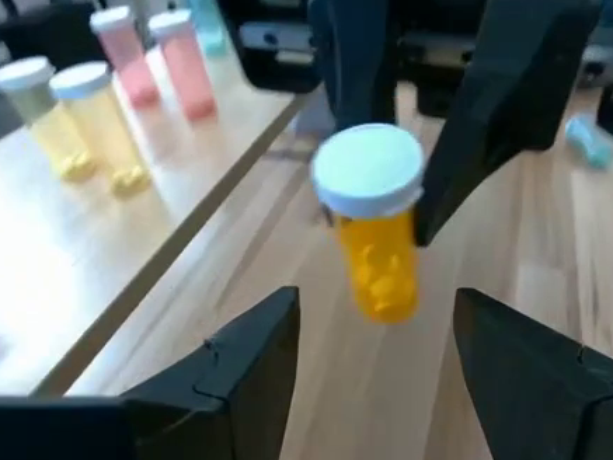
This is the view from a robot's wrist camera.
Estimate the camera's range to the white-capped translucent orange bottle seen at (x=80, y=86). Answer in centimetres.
20.4 cm
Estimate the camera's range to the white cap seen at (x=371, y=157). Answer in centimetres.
11.1 cm
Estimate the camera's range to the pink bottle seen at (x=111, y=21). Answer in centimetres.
29.9 cm
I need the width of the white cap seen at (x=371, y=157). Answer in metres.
0.027 m
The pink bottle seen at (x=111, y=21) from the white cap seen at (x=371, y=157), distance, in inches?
10.8 in
